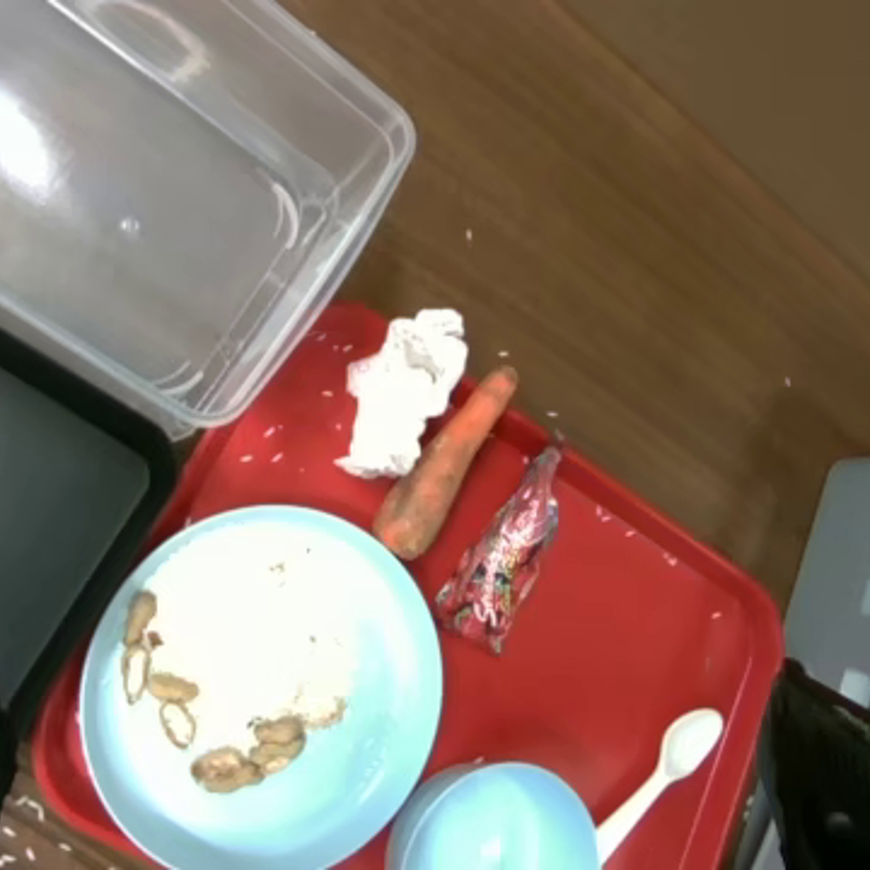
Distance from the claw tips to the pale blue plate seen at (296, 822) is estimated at 35.0 centimeters.
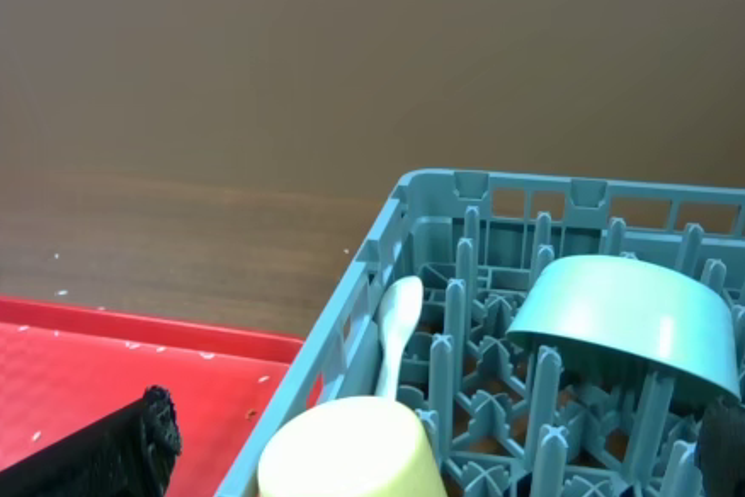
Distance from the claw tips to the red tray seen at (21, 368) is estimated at 40.6 centimeters.
